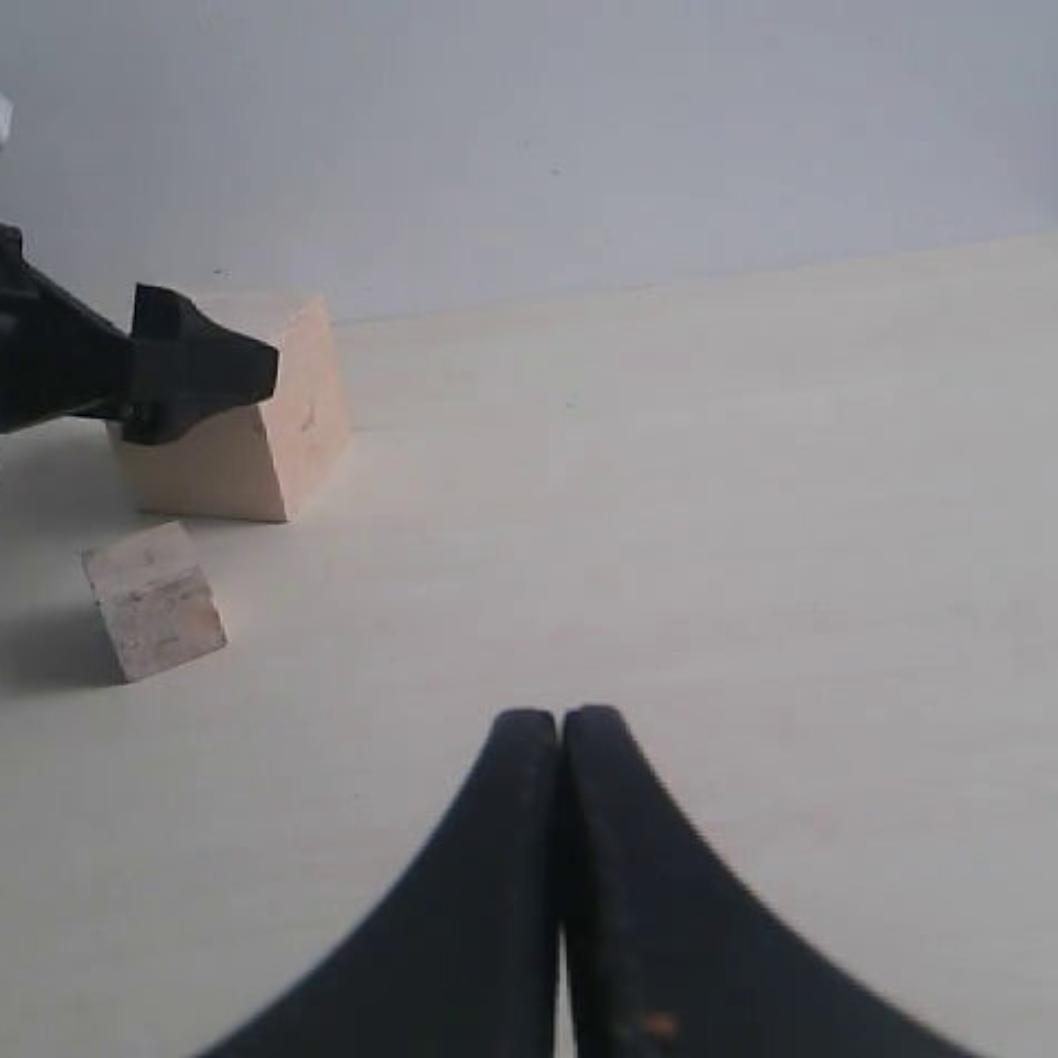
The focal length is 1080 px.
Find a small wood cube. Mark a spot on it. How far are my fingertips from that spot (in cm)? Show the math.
Where the fingertips would meet: at (559, 791), depth ≈ 12.0 cm
Small wood cube: at (155, 596), depth ≈ 39.0 cm
Forward = object depth - fingertip depth = 39.0 - 12.0 = 27.0 cm
Right of the fingertips ≈ -14.1 cm
Down from the fingertips ≈ 0.6 cm
Distance = sqrt(forward^2 + right^2 + down^2) = sqrt(27.0^2 + (-14.1)^2 + 0.6^2) = 30.5 cm
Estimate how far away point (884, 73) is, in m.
0.631
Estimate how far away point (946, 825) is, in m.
0.325
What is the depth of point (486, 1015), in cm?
6.5
